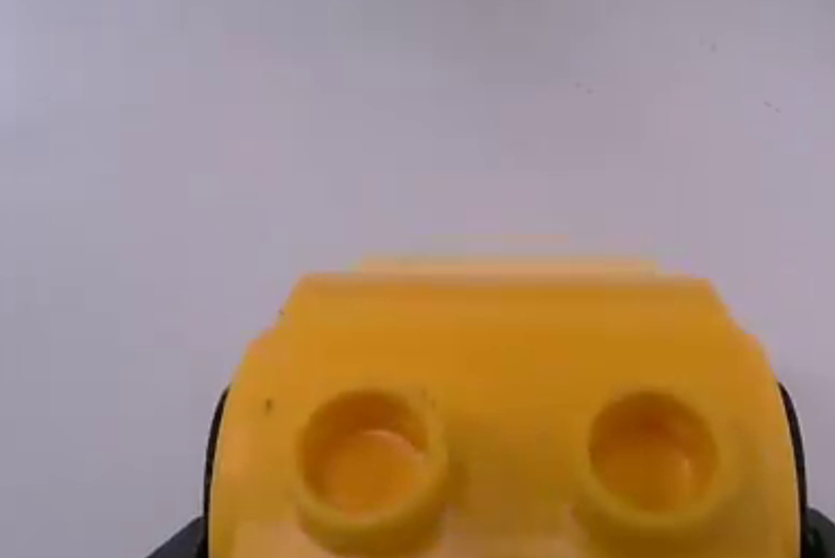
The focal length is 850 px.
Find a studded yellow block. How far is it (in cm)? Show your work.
Pixel: (508, 493)
Edges: (211, 514), (797, 514)
Apparent size = 797 − 211 = 586 px
Physical size ≈ 5.2 cm
Distance from the camera = focal length × physical size ÷ apparent size = 850 × 5.2 ÷ 586 = 7.5 cm
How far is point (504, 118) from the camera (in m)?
0.15
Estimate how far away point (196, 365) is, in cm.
12.0
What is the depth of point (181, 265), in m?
0.13
